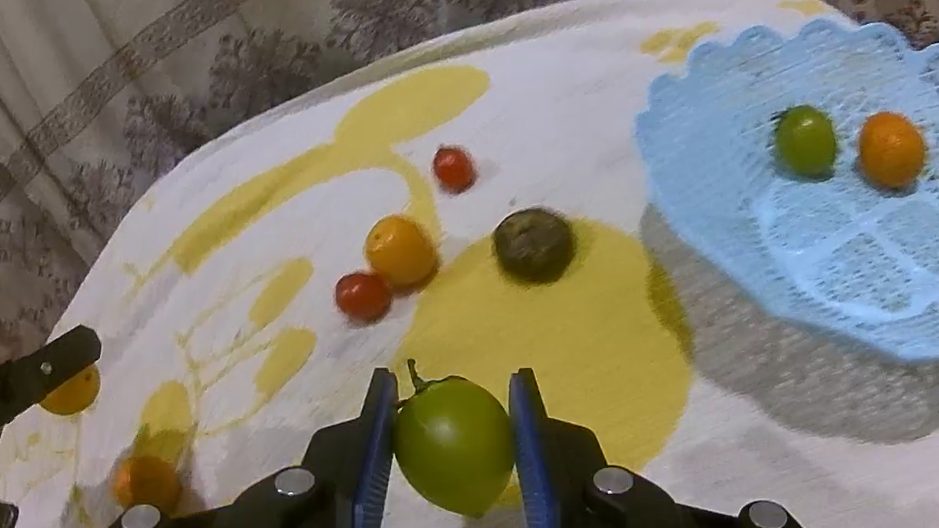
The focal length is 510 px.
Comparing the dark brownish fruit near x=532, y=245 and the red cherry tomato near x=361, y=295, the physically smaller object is the red cherry tomato.
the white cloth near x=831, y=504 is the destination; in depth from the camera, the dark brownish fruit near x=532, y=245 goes closer
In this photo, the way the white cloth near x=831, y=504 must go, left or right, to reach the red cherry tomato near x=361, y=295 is left.
